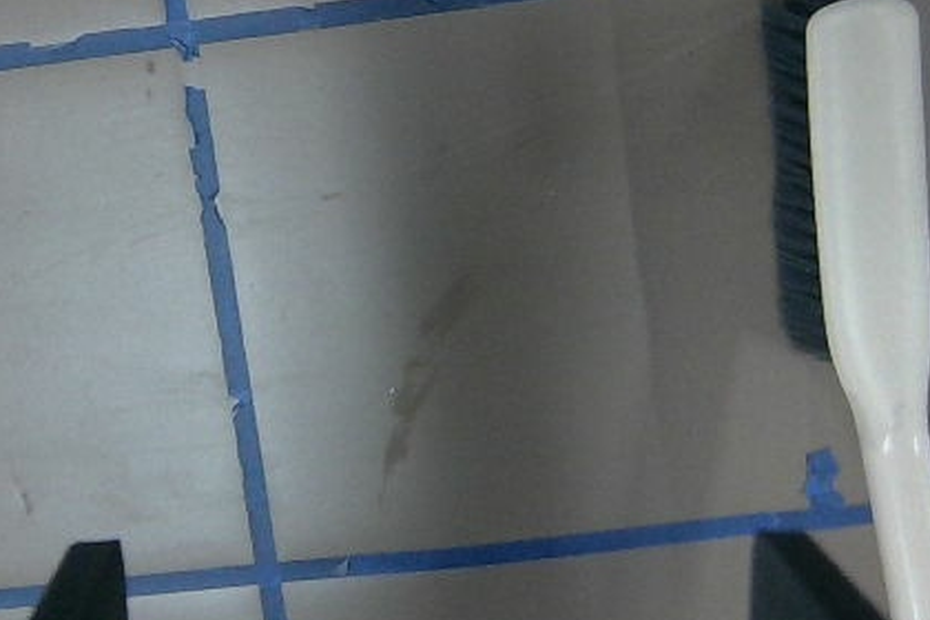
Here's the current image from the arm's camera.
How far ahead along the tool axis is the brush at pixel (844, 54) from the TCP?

205 millimeters

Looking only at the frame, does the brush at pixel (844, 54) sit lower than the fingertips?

No

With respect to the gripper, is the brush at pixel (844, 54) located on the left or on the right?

Right

